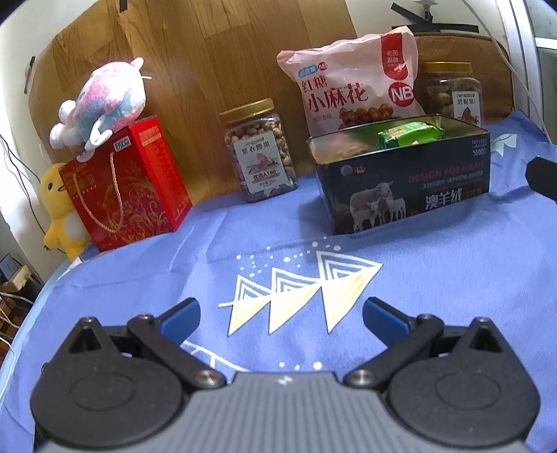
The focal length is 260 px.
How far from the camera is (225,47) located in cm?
35.8

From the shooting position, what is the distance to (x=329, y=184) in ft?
0.775

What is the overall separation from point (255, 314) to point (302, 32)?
0.450 metres

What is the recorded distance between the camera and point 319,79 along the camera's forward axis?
35.1 cm

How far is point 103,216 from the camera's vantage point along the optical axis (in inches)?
15.48

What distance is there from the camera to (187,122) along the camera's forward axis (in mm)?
436

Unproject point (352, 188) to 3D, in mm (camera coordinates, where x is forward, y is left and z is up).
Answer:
(236, -64, 48)

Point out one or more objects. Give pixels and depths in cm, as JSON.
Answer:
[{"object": "nut jar", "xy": [259, 152], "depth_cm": 38.1}, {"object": "pink snack bag", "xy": [355, 80], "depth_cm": 33.9}, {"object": "dark tin box", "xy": [411, 185], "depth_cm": 23.3}, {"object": "plush toy", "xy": [104, 101], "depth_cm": 27.7}, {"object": "blue cloth", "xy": [139, 289], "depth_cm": 28.4}, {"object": "green snack packet", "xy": [411, 134], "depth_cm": 24.0}]

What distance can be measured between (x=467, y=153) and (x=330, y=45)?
29.0 centimetres

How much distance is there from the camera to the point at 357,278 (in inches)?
8.44

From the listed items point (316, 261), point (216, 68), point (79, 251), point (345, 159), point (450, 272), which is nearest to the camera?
point (450, 272)

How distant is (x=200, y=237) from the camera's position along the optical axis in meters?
0.352

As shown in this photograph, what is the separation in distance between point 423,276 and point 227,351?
0.170 m

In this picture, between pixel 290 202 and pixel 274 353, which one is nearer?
pixel 274 353

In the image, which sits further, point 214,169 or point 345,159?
point 214,169

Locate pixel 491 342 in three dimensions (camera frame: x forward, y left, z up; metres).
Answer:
(0.065, -0.074, -0.037)

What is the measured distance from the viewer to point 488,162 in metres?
0.215

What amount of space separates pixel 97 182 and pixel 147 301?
0.847 feet
